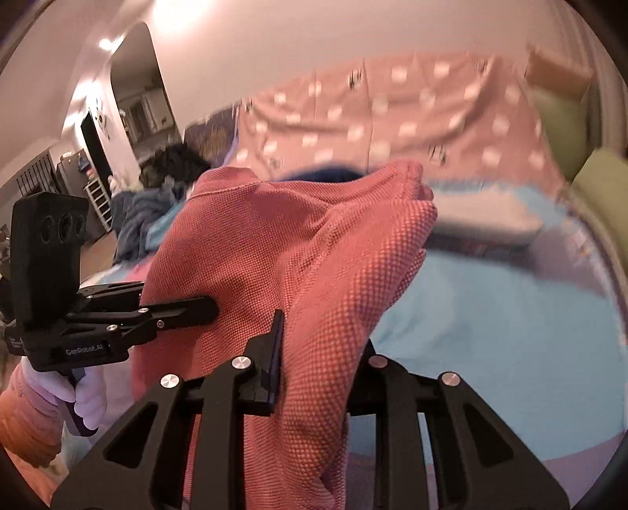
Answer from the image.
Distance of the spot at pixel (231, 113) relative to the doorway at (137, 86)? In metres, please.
That's roughly 3.045 m.
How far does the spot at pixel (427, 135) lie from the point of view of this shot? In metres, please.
The camera is 0.706 m from the spot at pixel (427, 135).
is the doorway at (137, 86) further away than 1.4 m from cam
yes
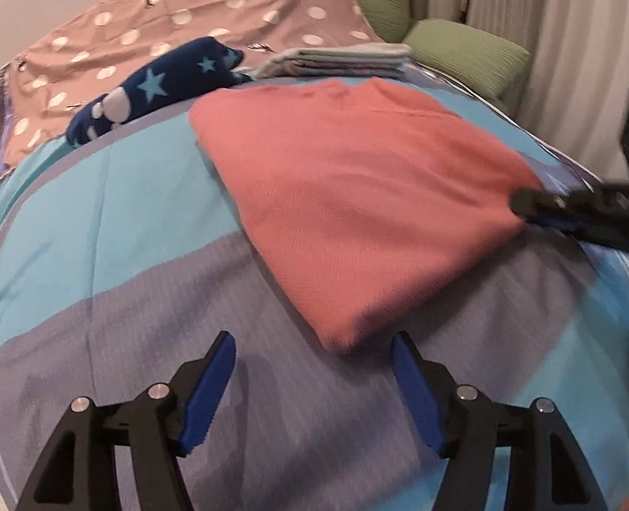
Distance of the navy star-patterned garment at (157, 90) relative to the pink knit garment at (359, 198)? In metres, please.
That's roughly 0.415 m.
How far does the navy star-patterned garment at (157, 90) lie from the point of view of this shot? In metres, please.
The camera is 0.353 m from the navy star-patterned garment at (157, 90).
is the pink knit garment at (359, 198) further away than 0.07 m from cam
yes
